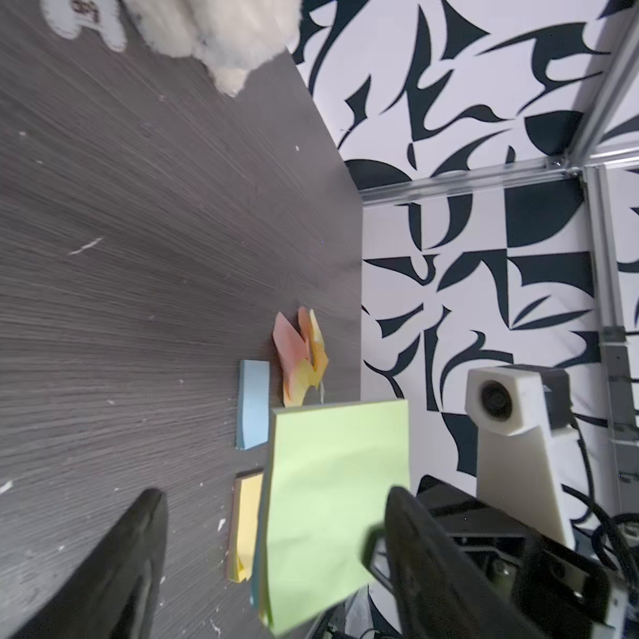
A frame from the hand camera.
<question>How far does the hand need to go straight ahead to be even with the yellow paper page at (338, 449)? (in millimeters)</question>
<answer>48 mm</answer>
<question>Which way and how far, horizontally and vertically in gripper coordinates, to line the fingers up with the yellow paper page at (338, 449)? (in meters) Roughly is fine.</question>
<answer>0.03 m right, 0.03 m down</answer>
